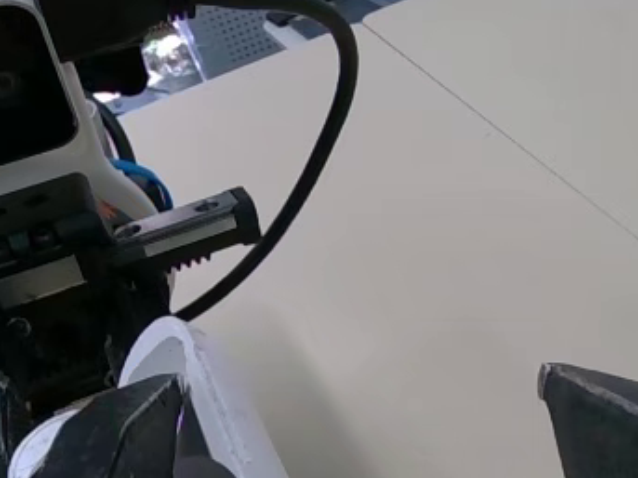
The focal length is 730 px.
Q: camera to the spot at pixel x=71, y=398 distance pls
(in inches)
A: 7 inches
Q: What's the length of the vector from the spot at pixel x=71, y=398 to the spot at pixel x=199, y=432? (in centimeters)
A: 10 centimeters
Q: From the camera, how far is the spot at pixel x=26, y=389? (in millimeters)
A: 175 millimeters
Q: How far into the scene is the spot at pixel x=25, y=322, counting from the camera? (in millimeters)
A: 175 millimeters
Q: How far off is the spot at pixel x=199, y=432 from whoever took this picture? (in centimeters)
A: 10 centimeters
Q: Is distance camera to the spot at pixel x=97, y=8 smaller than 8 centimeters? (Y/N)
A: N
